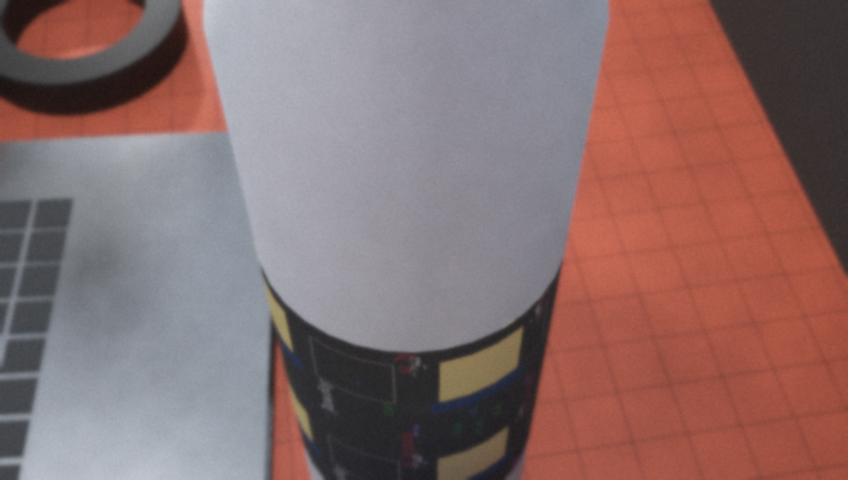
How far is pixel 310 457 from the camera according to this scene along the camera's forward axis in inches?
13.90

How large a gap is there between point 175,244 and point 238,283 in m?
0.038

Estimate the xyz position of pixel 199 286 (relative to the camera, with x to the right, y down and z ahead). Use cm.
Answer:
(-9.9, 2.0, 43.5)

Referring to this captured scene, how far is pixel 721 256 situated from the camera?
1.506 feet

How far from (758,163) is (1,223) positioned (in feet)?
1.196

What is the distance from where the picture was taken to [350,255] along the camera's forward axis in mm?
221

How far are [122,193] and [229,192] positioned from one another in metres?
0.050

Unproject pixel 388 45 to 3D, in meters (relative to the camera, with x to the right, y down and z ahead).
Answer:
(-0.007, -0.036, 0.181)

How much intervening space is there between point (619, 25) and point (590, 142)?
91 mm

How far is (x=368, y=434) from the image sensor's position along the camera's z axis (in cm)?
29.5

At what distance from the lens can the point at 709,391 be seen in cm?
41.8

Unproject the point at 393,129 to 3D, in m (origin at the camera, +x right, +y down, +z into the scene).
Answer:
(-0.006, -0.021, 0.188)

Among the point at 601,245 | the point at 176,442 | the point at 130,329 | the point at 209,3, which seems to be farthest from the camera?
the point at 601,245

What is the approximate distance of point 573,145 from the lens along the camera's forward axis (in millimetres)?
219

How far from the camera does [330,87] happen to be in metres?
0.186

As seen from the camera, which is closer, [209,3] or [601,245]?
[209,3]

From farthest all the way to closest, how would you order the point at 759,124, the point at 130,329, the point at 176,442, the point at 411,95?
the point at 759,124 → the point at 130,329 → the point at 176,442 → the point at 411,95

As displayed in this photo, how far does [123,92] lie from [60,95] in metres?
0.031

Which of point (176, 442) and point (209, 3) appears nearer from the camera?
point (209, 3)

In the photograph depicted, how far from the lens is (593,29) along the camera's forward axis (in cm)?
20.3

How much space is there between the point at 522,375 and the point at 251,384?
15.3 cm

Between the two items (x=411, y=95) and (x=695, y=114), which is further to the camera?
(x=695, y=114)

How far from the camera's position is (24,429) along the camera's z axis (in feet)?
1.290
